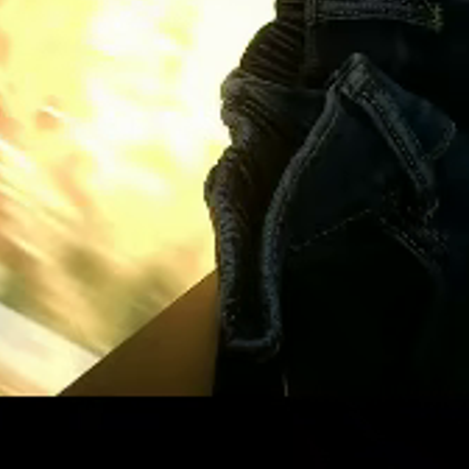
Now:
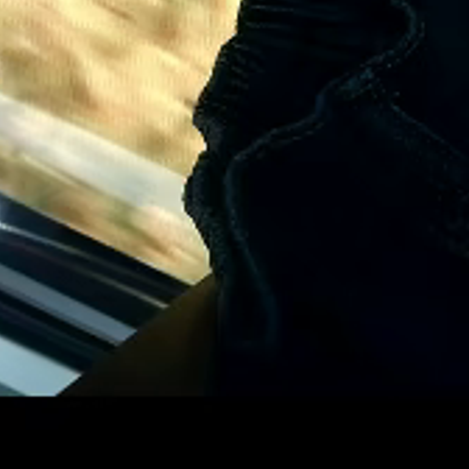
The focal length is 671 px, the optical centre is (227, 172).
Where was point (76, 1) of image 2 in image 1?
[40, 180]
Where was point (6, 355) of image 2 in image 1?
out of view
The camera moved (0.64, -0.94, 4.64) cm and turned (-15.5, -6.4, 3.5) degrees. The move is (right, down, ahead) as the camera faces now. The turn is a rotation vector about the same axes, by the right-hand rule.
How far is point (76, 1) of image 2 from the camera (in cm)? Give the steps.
In image 1: (40, 180)
Lens distortion: small
Corrected for the turn = (40, 180) rotated by (15.5, 6.4, -3.5) degrees = (110, 6)
Disparity in x = 110 - 76 = 34 px
Pixels from centre = 110 - 227 = -117 px
Depth = (focal length * move right - pixels from centre * move ahead) / disparity = (671 * 0.64 - (-117) * 4.64) / 34 = (429.44 - (-542.88)) / 34 = 972.32 / 34 = 28.6 cm
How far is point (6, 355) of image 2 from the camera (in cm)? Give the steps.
In image 1: out of view, so can't triangulate
Depth by eye ≈ 34.3 cm
